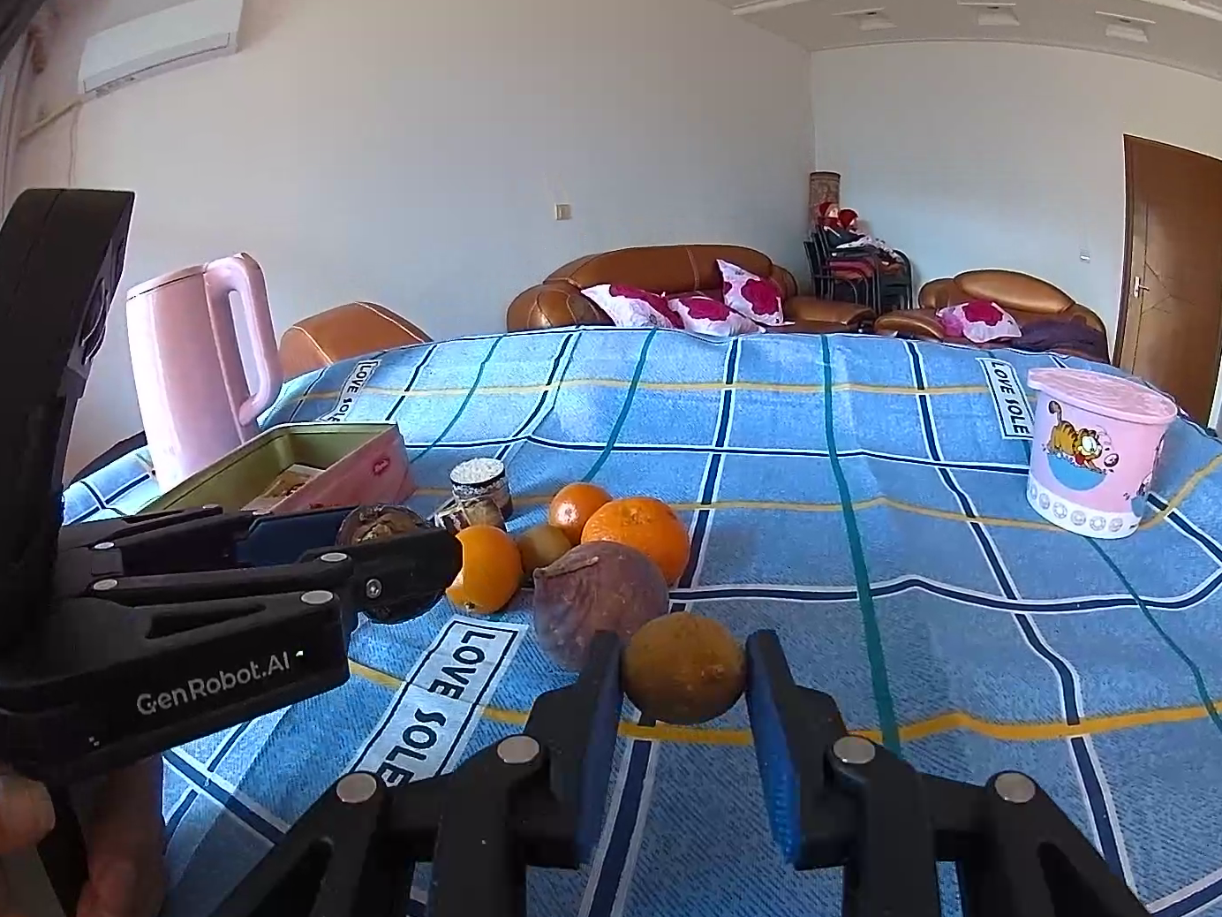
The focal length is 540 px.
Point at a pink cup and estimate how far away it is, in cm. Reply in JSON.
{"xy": [1097, 444], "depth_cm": 23.6}
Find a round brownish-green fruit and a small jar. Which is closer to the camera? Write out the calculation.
Round brownish-green fruit: at (684, 668), depth ≈ 10.7 cm
Small jar: at (478, 476), depth ≈ 29.0 cm
Comparison: 10.7 < 29.0
Closer to the camera: round brownish-green fruit
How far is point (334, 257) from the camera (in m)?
1.829
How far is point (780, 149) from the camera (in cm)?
353.6
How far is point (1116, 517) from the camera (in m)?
0.244
